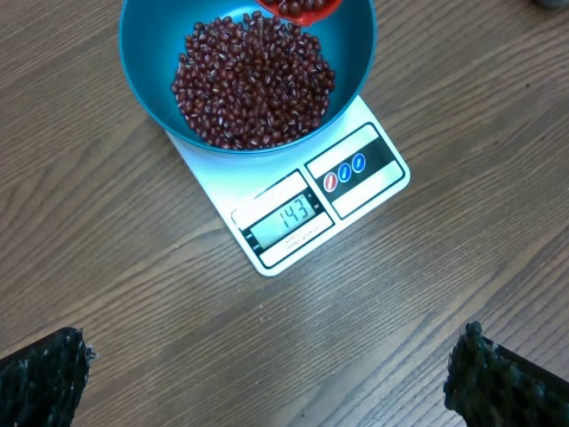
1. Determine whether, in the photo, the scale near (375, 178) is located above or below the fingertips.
Above
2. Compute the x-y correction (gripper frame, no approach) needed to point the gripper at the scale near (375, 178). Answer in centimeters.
Right by 8.3 cm, down by 4.2 cm
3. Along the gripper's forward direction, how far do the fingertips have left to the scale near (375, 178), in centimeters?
Roughly 23.0 cm
